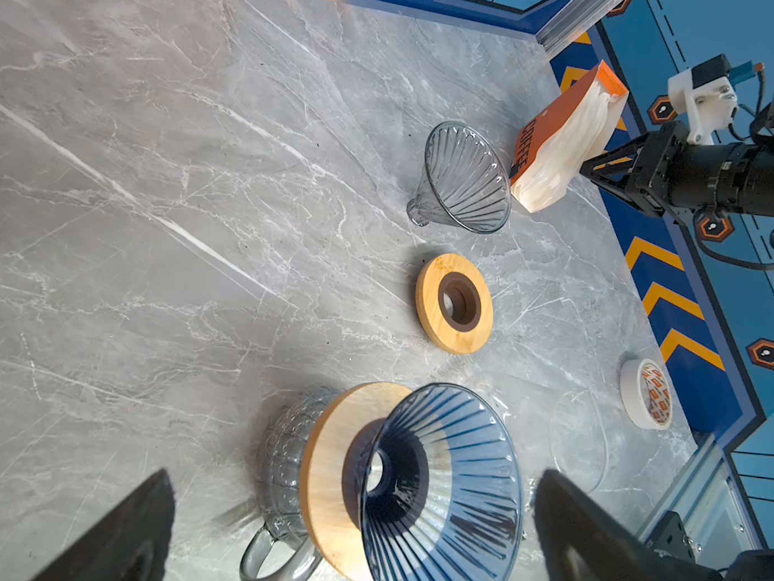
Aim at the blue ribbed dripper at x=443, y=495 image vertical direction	down
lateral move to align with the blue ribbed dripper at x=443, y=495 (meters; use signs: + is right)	0.052
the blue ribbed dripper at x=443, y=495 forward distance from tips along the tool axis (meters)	0.080
